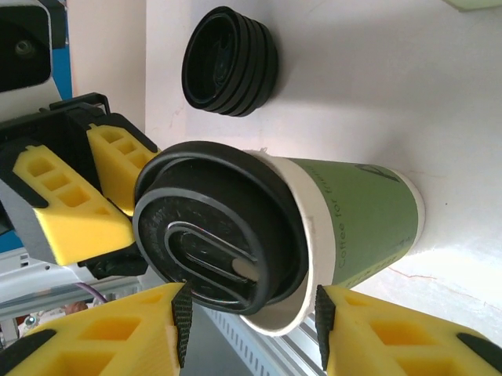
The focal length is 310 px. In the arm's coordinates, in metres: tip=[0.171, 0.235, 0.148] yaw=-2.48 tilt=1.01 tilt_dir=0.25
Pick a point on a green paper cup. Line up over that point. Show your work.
Green paper cup: pixel (361, 211)
Where the gripper would land: (331, 273)
Gap right in the picture ≈ -0.010 m, after correcting for the viewing angle (in raw pixels, the point is right of the landing spot)
Gap up in the picture ≈ 0.018 m
Picture right, in the arm's axes = (cos(yaw), sin(yaw)) = (cos(-2.48), sin(-2.48)) = (-0.789, -0.614)
Picture up, in the arm's axes = (-sin(yaw), cos(yaw)) = (0.614, -0.789)
Move = gap right · picture right + gap up · picture up = -0.010 · (-0.789, -0.614) + 0.018 · (0.614, -0.789) = (0.019, -0.008) m
New position = tip + move = (0.171, 0.235) + (0.019, -0.008) = (0.190, 0.227) m
Distance to move = √(0.019² + (-0.008)²) = 0.021 m
Lined up before the move (within 0.02 m)? 0.021 ≥ 0.02, so no
